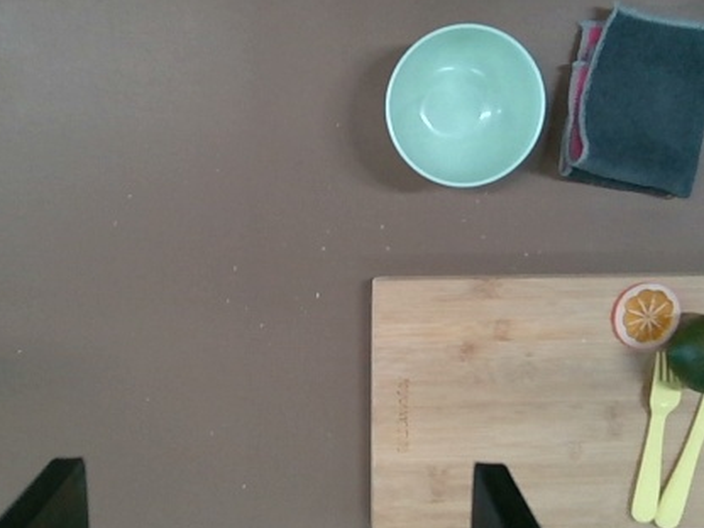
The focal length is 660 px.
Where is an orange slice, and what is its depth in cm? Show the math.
Location: (647, 313)
Edges: (613, 316), (679, 316)
Span in pixels = 679 - 613 = 66 px
Real span ≈ 5.7 cm
Depth = focal length · real span / span in pixels = 660 · 5.7 / 66 = 57.0 cm
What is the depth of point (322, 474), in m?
0.594
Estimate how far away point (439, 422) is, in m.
0.572
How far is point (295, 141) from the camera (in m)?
0.547
